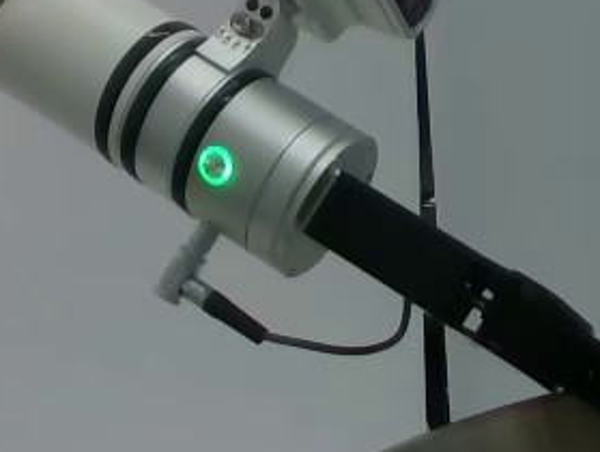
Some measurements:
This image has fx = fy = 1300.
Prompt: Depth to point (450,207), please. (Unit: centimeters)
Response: 94.4 centimeters

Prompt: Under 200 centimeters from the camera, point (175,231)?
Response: yes

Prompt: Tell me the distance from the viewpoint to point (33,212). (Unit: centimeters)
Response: 83.0 centimeters

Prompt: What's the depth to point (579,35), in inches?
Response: 32.2 inches

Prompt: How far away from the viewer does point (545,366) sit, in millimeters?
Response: 437 millimeters

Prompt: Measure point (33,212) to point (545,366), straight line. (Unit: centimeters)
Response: 47.0 centimeters

